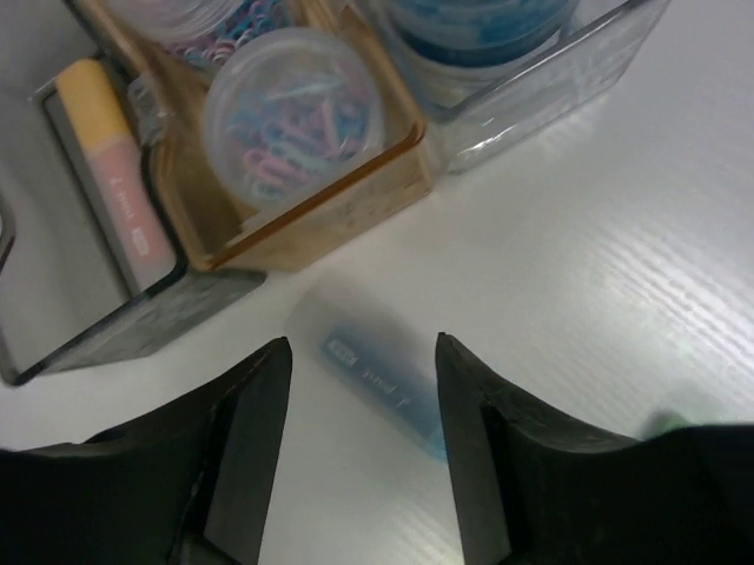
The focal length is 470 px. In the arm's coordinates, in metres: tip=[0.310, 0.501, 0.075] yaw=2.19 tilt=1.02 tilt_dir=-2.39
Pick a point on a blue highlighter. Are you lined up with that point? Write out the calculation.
Blue highlighter: at (391, 381)
Where the gripper would land if lowered vertically: (388, 346)
Gap right in the image ≈ 0.003 m
Gap up in the image ≈ -0.013 m
Image right, in the arm's axes = (cos(yaw), sin(yaw)) = (cos(2.19), sin(2.19)) = (-0.580, 0.814)
Image up, in the arm's axes = (-sin(yaw), cos(yaw)) = (-0.814, -0.580)
Move = gap right * image right + gap up * image up = 0.003 * (-0.580, 0.814) + (-0.013) * (-0.814, -0.580) = (0.009, 0.010) m
New position = tip + move = (0.310, 0.501) + (0.009, 0.010) = (0.319, 0.511) m
Distance to move = sqrt(0.009^2 + 0.010^2) = 0.013 m
Lined up (within 0.02 m)? 0.013 < 0.02, so yes
